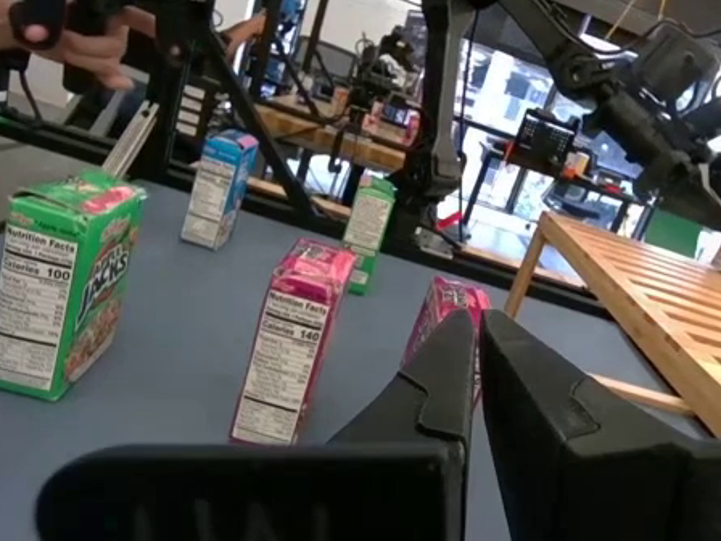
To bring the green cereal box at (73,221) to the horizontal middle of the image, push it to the right.
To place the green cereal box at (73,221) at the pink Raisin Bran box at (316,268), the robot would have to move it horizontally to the right in the image.
